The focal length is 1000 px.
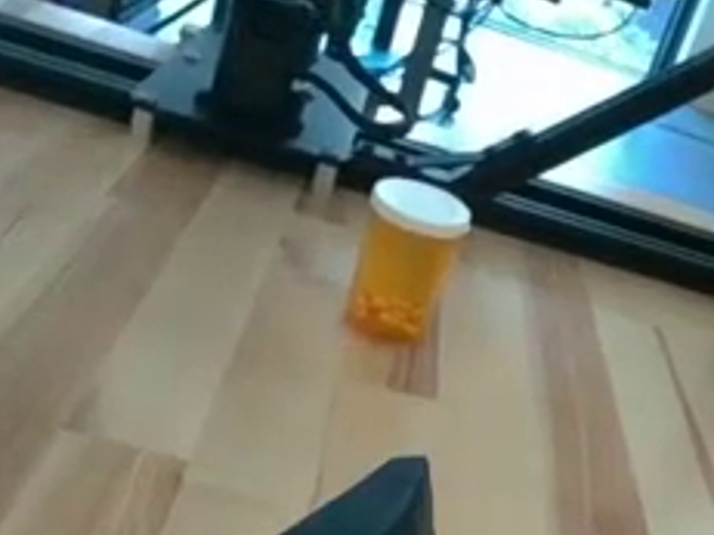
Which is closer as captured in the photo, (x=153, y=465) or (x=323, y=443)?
(x=153, y=465)

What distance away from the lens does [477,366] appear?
468mm

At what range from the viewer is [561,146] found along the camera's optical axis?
2.002ft

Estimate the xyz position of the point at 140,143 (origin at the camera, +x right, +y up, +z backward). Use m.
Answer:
(-0.118, 0.069, -0.597)

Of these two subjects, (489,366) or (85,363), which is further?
(489,366)

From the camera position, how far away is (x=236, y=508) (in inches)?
13.38

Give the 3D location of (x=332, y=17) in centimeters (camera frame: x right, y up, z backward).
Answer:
(-1.1, 14.2, -59.1)

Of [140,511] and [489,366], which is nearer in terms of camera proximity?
[140,511]

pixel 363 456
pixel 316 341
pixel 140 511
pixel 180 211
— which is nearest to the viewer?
pixel 140 511

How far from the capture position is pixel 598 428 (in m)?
0.446

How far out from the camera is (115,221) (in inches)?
19.80

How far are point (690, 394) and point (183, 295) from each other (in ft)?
0.837

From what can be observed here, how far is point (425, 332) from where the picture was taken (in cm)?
48.4

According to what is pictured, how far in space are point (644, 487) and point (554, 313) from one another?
152 millimetres

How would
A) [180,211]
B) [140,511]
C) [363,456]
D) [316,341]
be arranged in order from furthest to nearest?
[180,211], [316,341], [363,456], [140,511]

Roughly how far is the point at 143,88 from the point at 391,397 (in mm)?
282

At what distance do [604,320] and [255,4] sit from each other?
0.874 ft

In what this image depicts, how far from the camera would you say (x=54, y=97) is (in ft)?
2.030

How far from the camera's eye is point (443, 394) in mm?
438

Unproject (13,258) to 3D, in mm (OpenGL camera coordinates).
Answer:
(-140, 3, -449)

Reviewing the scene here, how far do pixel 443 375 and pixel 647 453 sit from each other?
99 mm

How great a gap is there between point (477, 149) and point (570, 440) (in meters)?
0.281

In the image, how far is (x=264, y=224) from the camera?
1.799 ft
